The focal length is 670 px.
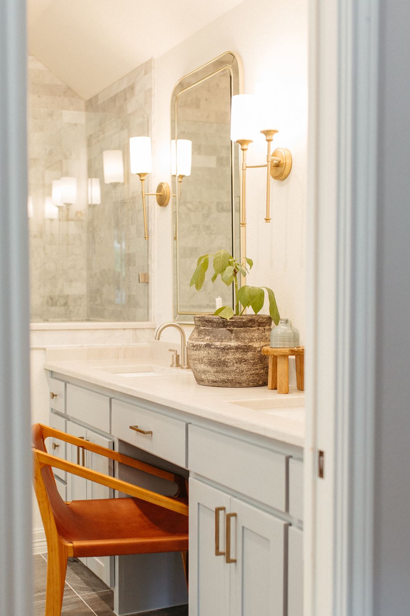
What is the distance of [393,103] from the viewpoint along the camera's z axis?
3.44ft

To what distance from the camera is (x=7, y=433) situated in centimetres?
74

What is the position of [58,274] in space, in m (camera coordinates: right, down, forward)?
(-0.80, -0.18, 3.61)

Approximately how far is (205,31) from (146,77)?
23.8 inches

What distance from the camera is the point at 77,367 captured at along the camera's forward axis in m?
2.95

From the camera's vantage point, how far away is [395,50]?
1.05 m

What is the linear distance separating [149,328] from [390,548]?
247 centimetres

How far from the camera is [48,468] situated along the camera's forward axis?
2.03 m

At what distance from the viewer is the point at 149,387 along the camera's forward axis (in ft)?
7.30

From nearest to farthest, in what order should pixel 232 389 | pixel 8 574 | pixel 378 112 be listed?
pixel 8 574 → pixel 378 112 → pixel 232 389

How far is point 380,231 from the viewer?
1.03 meters

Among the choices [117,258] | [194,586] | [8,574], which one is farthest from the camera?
[117,258]

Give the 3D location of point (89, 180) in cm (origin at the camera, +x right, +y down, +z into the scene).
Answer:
(-64, -70, 369)

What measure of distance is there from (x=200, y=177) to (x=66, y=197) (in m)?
1.04

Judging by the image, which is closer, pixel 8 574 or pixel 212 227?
pixel 8 574

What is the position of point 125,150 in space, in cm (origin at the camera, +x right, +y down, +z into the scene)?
(-43, -85, 360)

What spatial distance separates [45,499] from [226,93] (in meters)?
1.72

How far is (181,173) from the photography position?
122 inches

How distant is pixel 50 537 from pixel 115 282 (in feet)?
6.13

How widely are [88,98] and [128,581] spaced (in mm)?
2948

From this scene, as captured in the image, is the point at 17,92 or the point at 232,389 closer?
the point at 17,92

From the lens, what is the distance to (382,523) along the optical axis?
1.05m

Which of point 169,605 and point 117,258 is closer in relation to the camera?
point 169,605
